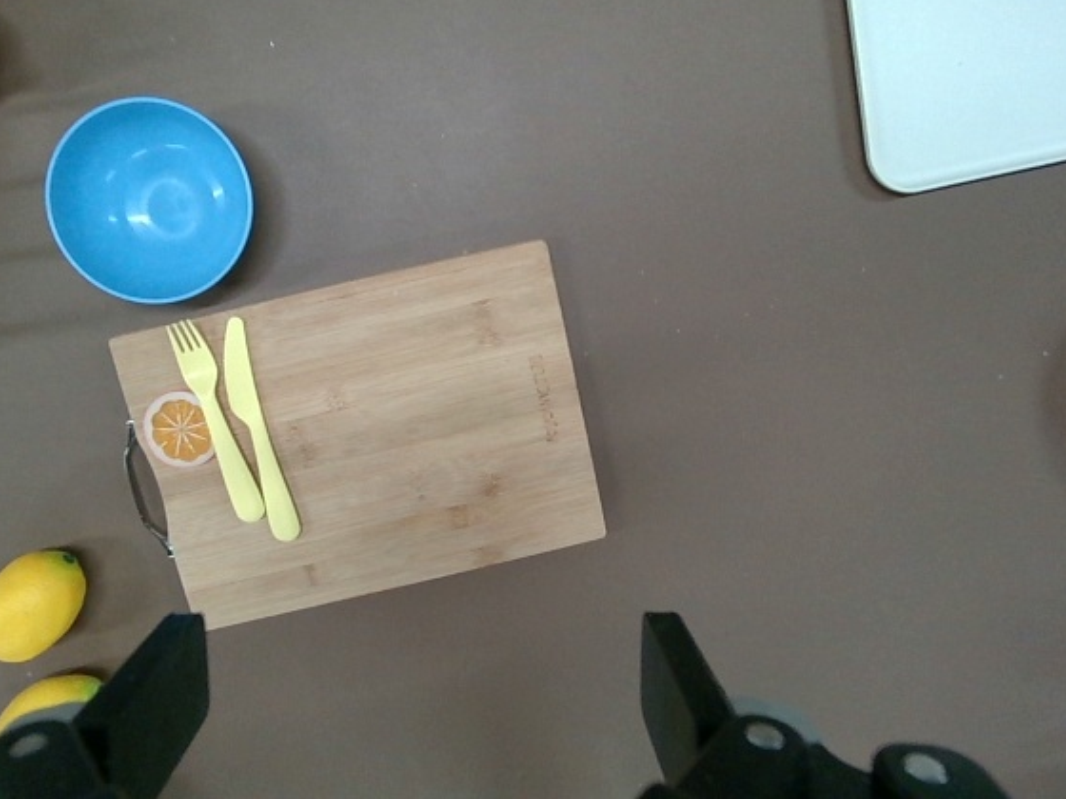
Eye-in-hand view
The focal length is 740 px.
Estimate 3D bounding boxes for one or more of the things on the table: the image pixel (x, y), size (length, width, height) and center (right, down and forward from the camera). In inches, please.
- blue bowl: [149, 200]; [5.2, 5.0, 2.0]; [-10.3, -5.3, 19.2] in

